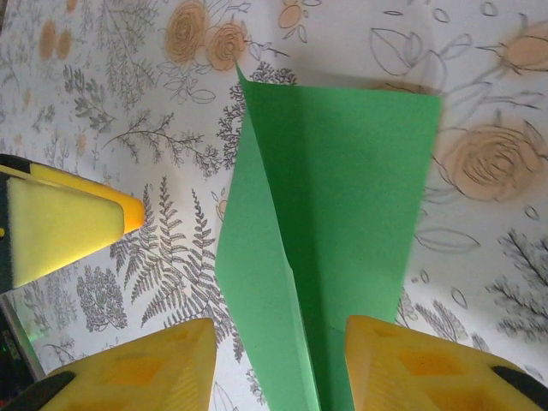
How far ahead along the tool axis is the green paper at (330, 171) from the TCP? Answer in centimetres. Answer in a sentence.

To be level with the green paper at (330, 171), the gripper must still advance 7.0 centimetres.

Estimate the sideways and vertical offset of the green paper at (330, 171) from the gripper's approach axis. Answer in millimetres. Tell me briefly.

It's 23 millimetres right and 23 millimetres up.

